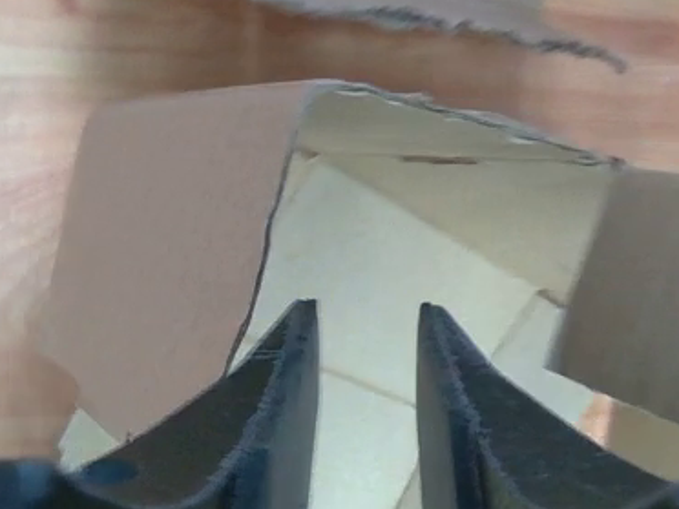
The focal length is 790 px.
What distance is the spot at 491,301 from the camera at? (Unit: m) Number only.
0.287
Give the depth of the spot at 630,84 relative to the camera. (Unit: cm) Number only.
29.5
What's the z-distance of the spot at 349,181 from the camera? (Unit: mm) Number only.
260
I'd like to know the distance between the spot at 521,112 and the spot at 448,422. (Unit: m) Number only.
0.204
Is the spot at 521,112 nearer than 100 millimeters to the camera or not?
No.
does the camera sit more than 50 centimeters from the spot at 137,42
No.
